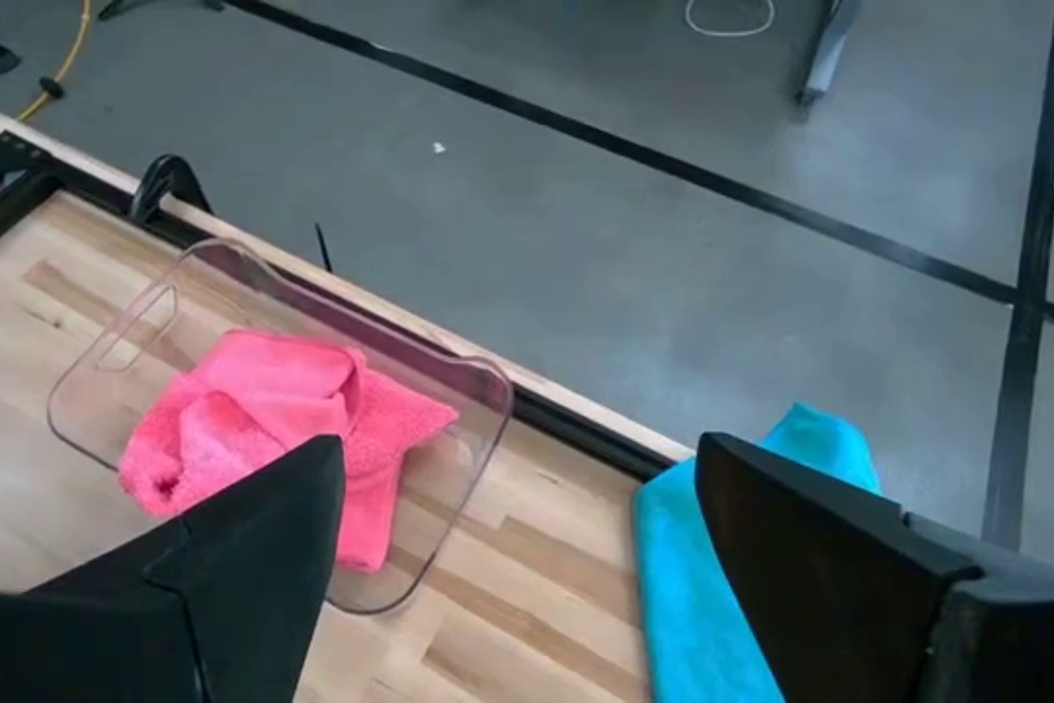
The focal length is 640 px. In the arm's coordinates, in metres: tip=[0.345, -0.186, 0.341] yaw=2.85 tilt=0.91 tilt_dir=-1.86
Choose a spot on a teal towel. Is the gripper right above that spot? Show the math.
Teal towel: pixel (705, 661)
Going straight down, the gripper lands at: (484, 665)
Gap right in the picture ~ 0.142 m
Gap up in the picture ~ 0.002 m
Picture right, in the arm's axes = (cos(yaw), sin(yaw)) = (cos(2.85), sin(2.85)) = (-0.958, 0.287)
Picture up, in the arm's axes = (-sin(yaw), cos(yaw)) = (-0.287, -0.958)
Move = gap right * picture right + gap up * picture up = 0.142 * (-0.958, 0.287) + 0.002 * (-0.287, -0.958) = (-0.137, 0.039) m
New position = tip + move = (0.345, -0.186) + (-0.137, 0.039) = (0.208, -0.147) m
Length of the move = sqrt((-0.137)**2 + 0.039**2) = 0.142 m
Lined up (within 0.02 m)? 0.142 >= 0.02, so no
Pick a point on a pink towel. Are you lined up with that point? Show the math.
Pink towel: pixel (276, 389)
Going straight down, the gripper lands at: (484, 665)
Gap right in the picture ~ -0.142 m
Gap up in the picture ~ 0.162 m
Picture right, in the arm's axes = (cos(yaw), sin(yaw)) = (cos(2.85), sin(2.85)) = (-0.958, 0.287)
Picture up, in the arm's axes = (-sin(yaw), cos(yaw)) = (-0.287, -0.958)
Move = gap right * picture right + gap up * picture up = -0.142 * (-0.958, 0.287) + 0.162 * (-0.287, -0.958) = (0.090, -0.196) m
New position = tip + move = (0.345, -0.186) + (0.090, -0.196) = (0.435, -0.382) m
Length of the move = sqrt(0.090**2 + (-0.196)**2) = 0.216 m
Lined up (within 0.02 m)? 0.216 >= 0.02, so no
